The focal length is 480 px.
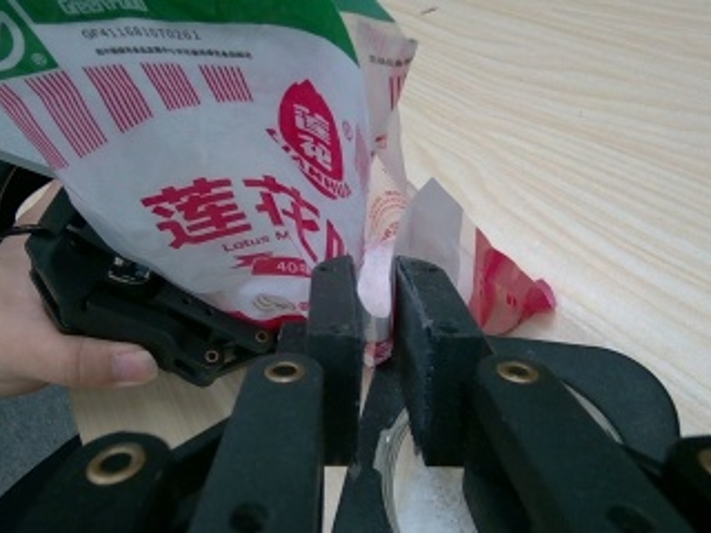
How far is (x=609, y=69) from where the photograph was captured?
310 millimetres

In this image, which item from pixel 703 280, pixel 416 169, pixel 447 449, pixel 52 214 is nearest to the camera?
pixel 447 449

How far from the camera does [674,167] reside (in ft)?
0.83

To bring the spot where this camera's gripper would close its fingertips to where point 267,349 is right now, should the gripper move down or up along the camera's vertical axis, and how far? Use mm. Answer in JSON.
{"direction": "down", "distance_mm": 26}

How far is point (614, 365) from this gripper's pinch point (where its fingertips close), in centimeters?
6.3

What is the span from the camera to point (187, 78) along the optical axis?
0.12 meters

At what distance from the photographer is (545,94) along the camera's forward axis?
1.021 ft

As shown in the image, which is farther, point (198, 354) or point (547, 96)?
point (547, 96)

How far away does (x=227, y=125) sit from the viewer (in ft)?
0.41

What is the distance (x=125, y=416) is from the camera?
0.802 ft

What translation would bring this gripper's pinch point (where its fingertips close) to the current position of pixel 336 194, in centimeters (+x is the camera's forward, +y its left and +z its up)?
(1.3, 0.8, 2.5)

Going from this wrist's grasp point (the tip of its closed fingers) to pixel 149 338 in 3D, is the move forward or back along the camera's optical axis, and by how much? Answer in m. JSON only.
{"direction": "forward", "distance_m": 0.064}

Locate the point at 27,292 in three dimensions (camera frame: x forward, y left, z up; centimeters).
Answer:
(18.9, 13.3, -1.0)

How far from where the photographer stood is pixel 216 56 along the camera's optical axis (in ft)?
0.37

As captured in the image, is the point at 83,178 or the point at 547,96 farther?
the point at 547,96

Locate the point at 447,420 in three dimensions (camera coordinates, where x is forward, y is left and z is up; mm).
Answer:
(76, -14, -24)

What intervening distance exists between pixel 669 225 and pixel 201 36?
0.23 m

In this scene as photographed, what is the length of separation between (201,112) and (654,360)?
0.19m

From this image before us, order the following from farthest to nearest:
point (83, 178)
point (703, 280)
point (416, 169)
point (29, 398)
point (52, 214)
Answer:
point (29, 398) > point (416, 169) > point (703, 280) > point (52, 214) > point (83, 178)

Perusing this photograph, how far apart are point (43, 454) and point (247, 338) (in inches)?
42.32

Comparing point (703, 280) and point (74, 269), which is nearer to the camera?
point (74, 269)

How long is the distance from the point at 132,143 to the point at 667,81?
30.4 cm

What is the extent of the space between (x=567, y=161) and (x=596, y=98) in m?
0.06

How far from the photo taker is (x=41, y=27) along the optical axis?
0.10 m

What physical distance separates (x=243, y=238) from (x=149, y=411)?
0.14m

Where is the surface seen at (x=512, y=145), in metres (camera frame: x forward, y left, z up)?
(0.291, -0.093, 0.072)

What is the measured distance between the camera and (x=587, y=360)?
0.12 m
